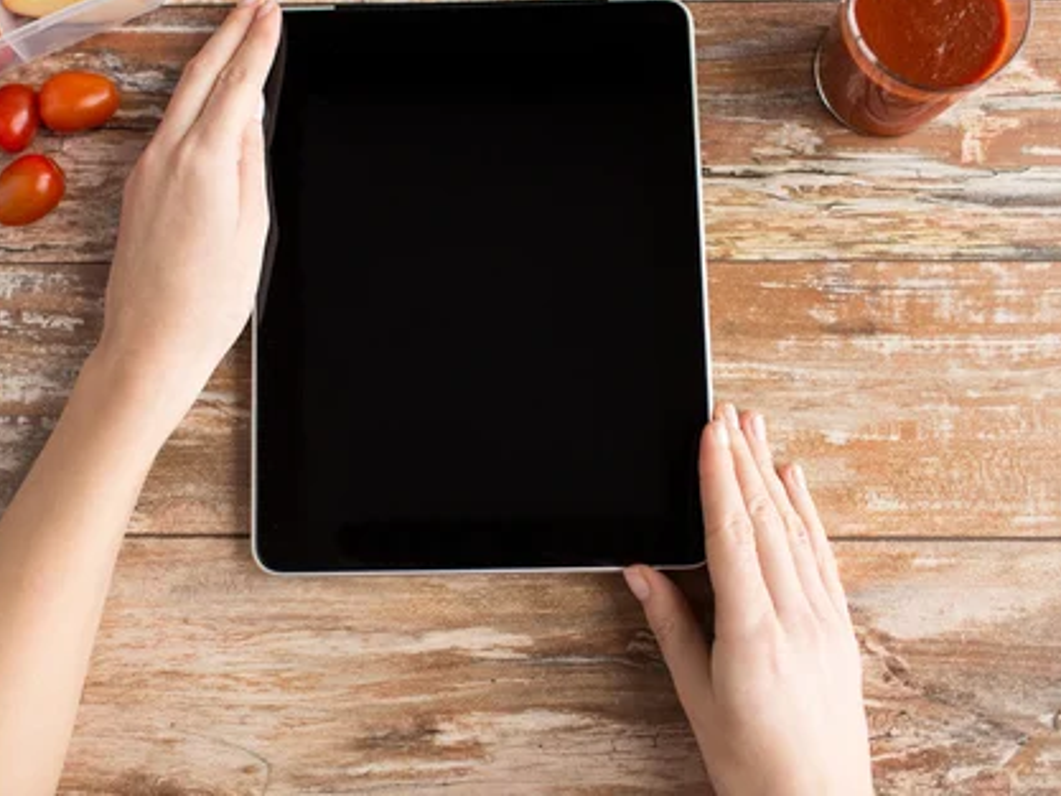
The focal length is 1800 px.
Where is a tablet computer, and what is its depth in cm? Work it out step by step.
Pixel: (482, 291)
Opposite edges: (461, 565), (502, 6)
Apparent size = sqrt((502 - 461)^2 + (565 - 6)^2) = 561 px
True size: about 23.4 cm
Depth = focal length * true size / apparent size = 1800 * 23.4 / 561 = 75.1 cm
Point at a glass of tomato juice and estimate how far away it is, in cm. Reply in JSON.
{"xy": [922, 26], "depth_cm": 71.9}
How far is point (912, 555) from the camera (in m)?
0.751
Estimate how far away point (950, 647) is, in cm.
74.7
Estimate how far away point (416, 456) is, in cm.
74.1
